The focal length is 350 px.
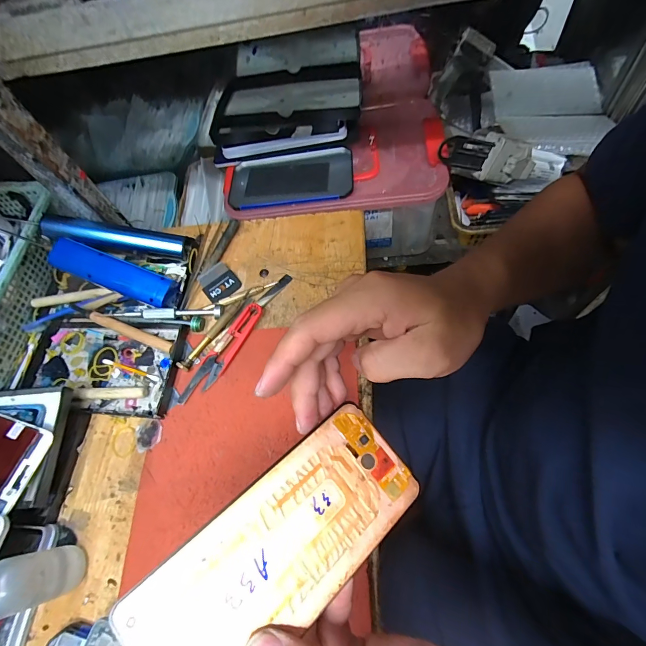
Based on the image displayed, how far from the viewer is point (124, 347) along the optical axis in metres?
0.380

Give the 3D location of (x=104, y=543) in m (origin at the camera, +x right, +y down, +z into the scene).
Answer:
(-0.190, 0.191, 0.307)

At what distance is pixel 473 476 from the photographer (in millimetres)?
421

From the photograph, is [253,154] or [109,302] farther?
[253,154]

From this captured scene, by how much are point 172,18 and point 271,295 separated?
242 millimetres

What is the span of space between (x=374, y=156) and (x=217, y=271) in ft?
0.910

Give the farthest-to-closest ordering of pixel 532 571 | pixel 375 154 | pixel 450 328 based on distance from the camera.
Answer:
pixel 375 154 > pixel 532 571 > pixel 450 328

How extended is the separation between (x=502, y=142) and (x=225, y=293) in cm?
40.3

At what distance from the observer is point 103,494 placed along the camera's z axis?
0.325 meters

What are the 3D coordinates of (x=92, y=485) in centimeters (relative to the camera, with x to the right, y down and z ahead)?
(-21.5, 15.1, 32.9)

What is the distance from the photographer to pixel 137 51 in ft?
0.920

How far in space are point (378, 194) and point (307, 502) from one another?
394 mm

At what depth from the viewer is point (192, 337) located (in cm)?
37.9

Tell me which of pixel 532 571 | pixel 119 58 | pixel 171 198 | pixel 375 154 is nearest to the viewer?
pixel 119 58

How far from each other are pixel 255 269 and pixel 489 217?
0.358m

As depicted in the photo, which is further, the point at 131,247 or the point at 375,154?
the point at 375,154

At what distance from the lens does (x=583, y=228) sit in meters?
0.296

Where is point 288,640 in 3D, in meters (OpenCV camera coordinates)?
(-0.016, 0.143, 0.160)

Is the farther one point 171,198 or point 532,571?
point 171,198

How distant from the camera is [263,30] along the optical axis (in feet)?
0.881

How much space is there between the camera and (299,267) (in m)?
0.407

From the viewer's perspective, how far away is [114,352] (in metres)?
0.378

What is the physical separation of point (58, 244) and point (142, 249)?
79 mm
